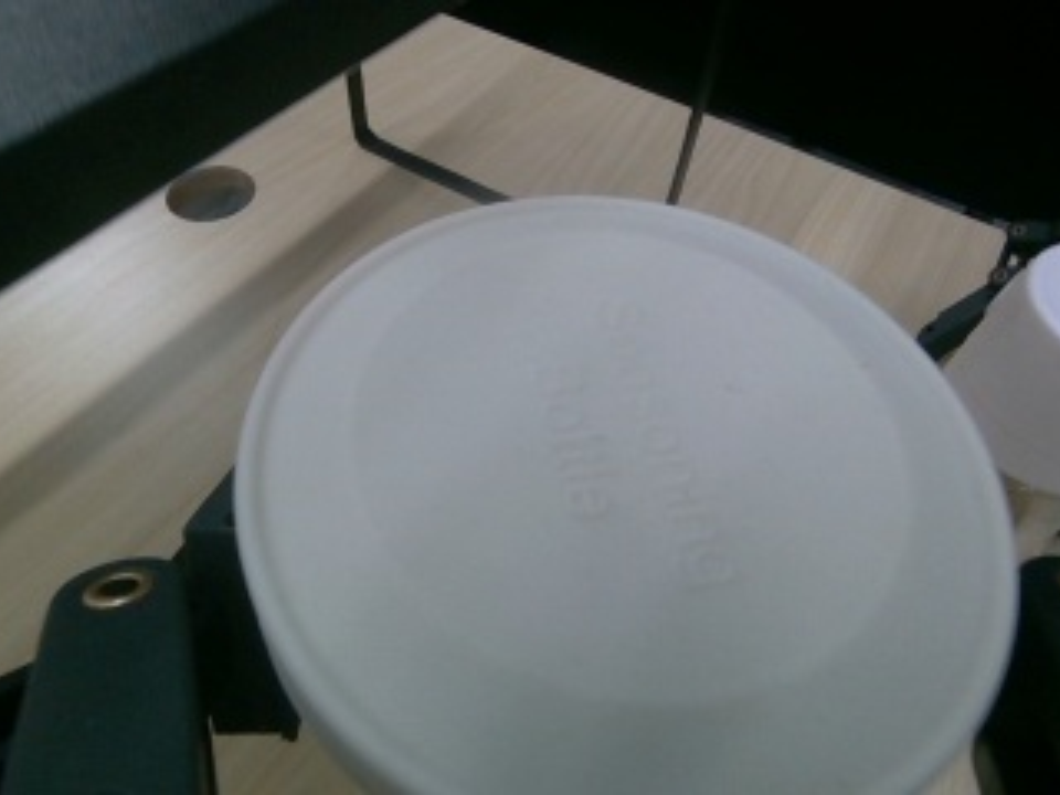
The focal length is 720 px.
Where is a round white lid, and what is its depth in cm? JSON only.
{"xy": [617, 498], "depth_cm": 7.2}
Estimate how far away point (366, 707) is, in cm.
6.0
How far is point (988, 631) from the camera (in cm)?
6.4
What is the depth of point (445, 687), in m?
0.06
